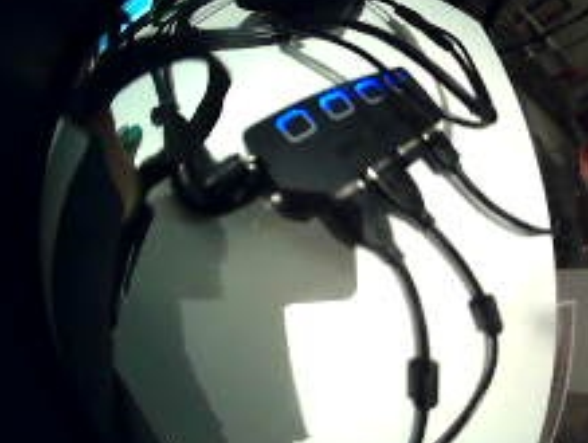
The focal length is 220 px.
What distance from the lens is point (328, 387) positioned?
3.03 inches

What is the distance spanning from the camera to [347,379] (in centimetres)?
7.7

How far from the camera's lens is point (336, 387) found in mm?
77

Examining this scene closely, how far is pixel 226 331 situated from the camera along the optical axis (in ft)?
0.28
